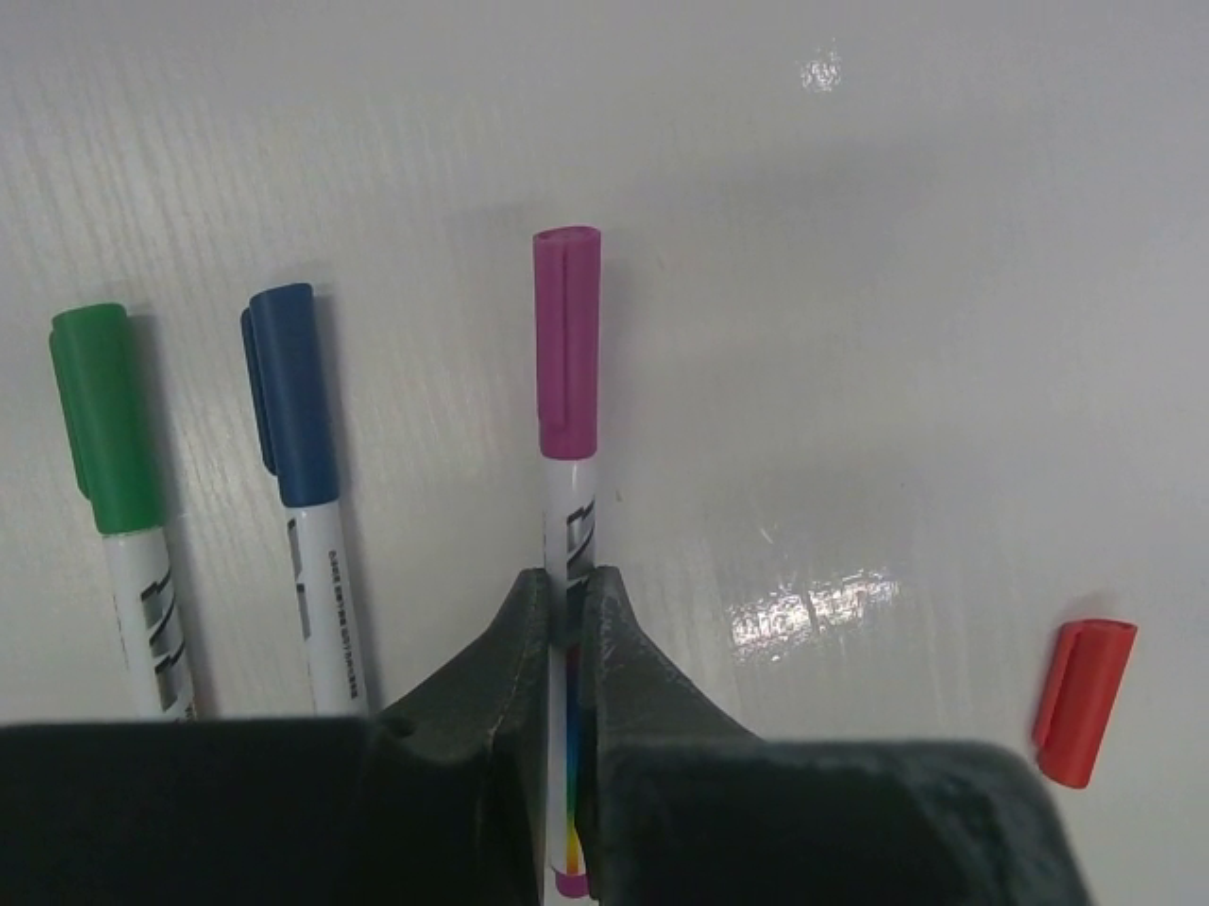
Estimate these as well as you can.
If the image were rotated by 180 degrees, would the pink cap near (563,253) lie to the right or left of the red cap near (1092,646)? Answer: Right
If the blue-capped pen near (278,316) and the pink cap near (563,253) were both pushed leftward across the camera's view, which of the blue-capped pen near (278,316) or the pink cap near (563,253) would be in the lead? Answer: The blue-capped pen
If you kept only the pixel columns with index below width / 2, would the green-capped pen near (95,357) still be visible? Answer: Yes
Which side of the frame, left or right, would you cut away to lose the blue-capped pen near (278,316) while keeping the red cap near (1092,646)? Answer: Left
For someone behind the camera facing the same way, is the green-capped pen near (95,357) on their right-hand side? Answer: No
